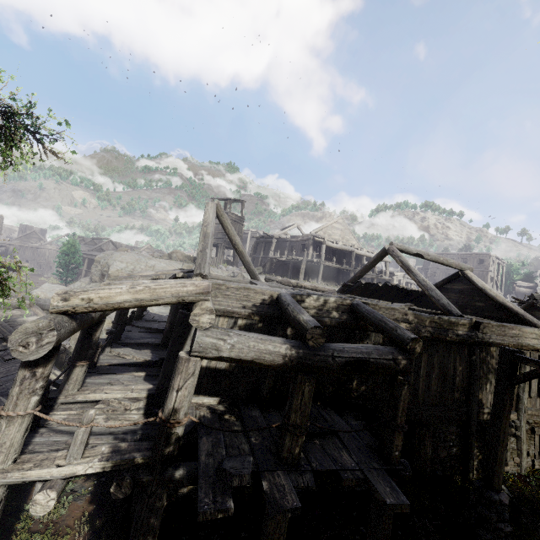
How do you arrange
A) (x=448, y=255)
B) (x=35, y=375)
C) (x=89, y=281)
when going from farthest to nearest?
(x=448, y=255) → (x=89, y=281) → (x=35, y=375)

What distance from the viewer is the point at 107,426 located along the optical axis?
4445 mm

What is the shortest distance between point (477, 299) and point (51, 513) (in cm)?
1794

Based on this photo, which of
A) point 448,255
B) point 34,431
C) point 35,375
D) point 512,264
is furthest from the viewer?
point 512,264

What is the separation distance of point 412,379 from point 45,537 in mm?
9815

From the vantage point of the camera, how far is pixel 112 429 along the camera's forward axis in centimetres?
542

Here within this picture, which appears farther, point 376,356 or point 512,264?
point 512,264

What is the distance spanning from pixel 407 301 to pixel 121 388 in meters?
17.1

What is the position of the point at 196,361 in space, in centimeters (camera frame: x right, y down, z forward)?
(-128, 159, 469)

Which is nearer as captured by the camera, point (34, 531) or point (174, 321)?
point (34, 531)

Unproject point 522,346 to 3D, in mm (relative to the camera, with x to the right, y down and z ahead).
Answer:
(9096, 2749, 9719)

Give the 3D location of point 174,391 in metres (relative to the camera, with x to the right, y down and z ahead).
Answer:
(-1.62, 2.04, 4.55)

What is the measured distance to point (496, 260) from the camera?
148ft

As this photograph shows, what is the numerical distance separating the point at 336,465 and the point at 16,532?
6957 mm

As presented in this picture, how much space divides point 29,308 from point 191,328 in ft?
42.4

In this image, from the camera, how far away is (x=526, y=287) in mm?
50281

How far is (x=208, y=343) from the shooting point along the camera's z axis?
15.4 ft

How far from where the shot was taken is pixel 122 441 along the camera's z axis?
4965mm

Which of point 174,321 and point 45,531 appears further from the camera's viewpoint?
point 174,321

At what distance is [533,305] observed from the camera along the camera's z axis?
1730 centimetres

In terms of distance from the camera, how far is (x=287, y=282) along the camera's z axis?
1625 cm

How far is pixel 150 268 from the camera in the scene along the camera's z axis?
84.0 feet

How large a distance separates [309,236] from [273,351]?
1065 inches
